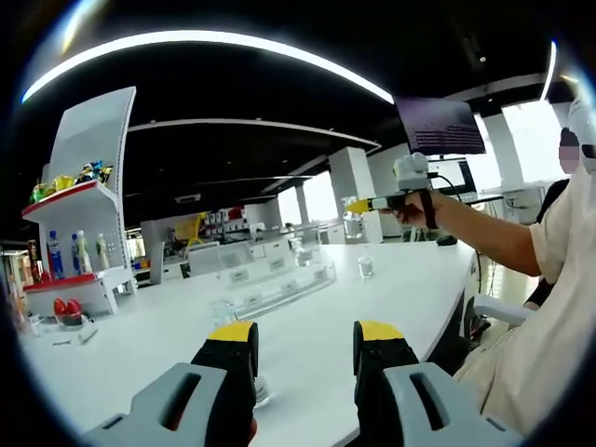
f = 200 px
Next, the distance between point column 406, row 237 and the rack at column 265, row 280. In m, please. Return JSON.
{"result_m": 2.55}

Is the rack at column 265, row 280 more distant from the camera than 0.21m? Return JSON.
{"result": true}

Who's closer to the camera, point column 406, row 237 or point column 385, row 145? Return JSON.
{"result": "point column 406, row 237"}

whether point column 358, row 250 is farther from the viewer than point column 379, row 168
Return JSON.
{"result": false}

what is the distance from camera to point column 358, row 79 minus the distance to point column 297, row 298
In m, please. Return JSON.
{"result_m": 1.39}

